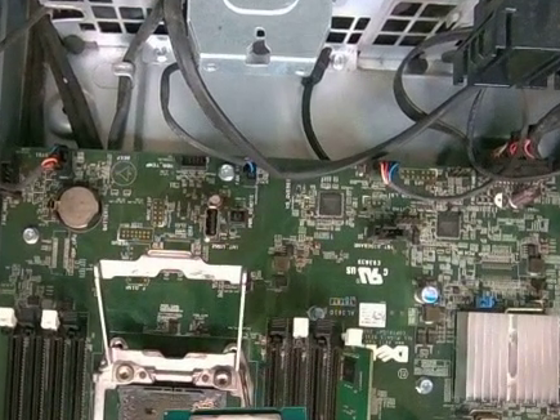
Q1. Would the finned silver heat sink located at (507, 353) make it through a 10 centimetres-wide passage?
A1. Yes

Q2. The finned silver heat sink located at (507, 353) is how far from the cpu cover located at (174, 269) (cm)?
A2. 16.0 centimetres

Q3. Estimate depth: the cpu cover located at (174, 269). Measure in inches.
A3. 9.8 inches

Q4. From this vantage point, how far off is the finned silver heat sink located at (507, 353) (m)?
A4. 0.235 metres

